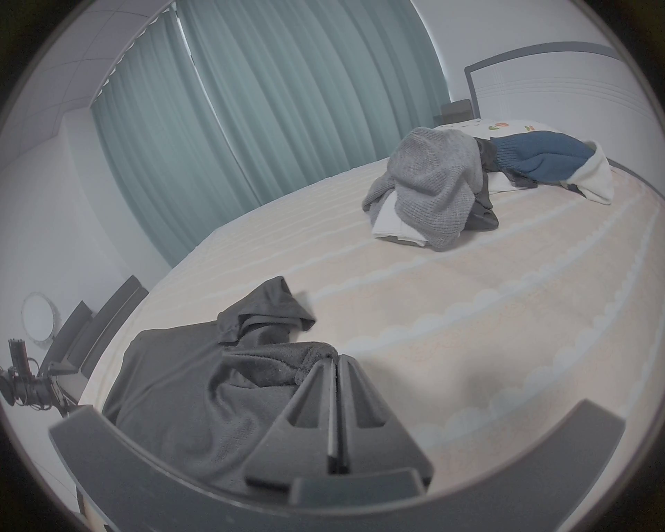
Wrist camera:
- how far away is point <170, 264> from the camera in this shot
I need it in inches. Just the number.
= 73.7
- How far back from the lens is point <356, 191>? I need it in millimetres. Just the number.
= 510
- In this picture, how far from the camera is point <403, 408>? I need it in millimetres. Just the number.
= 90
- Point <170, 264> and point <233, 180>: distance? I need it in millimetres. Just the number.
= 1604
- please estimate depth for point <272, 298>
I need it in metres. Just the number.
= 0.164
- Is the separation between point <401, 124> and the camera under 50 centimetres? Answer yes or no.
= no
